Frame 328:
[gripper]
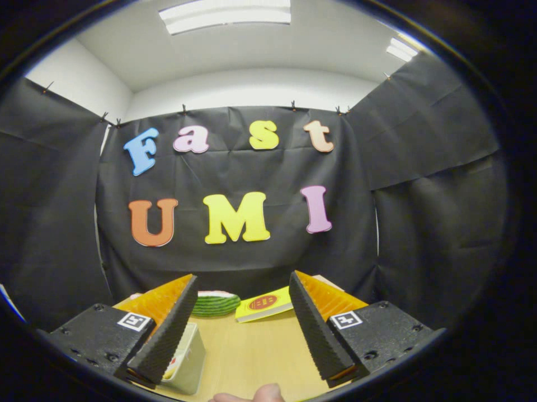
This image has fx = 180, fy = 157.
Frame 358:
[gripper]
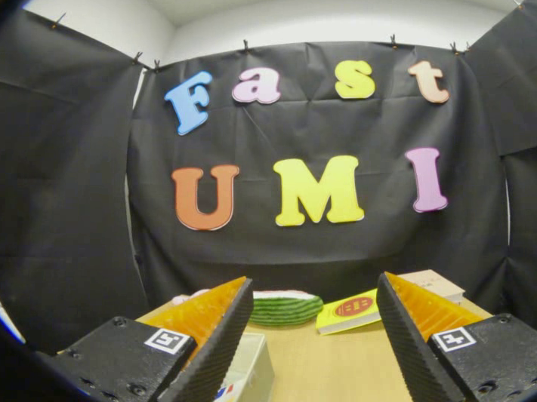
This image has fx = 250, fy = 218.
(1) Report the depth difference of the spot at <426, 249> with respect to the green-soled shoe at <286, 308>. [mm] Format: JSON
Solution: {"estimate_mm": 206}
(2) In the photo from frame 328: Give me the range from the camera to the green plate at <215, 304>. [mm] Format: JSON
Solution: {"estimate_mm": 617}
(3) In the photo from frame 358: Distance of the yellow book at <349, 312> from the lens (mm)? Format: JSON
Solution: {"estimate_mm": 664}
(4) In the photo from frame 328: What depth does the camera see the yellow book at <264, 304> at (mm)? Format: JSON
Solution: {"estimate_mm": 664}
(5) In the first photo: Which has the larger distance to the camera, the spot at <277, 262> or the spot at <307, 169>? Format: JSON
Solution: {"estimate": "spot at <307, 169>"}
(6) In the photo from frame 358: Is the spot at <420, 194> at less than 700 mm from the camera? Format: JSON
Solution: {"estimate": false}
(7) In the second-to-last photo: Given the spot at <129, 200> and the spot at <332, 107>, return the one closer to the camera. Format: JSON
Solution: {"estimate": "spot at <129, 200>"}
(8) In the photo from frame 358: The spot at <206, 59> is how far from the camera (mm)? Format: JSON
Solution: {"estimate_mm": 1321}
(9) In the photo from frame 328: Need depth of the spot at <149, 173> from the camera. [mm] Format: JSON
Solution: {"estimate_mm": 1053}
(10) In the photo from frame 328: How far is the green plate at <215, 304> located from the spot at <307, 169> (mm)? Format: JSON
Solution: {"estimate_mm": 1039}
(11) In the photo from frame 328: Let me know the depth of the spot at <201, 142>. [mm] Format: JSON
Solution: {"estimate_mm": 1163}
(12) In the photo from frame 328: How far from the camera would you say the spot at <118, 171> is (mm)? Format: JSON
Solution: {"estimate_mm": 1009}
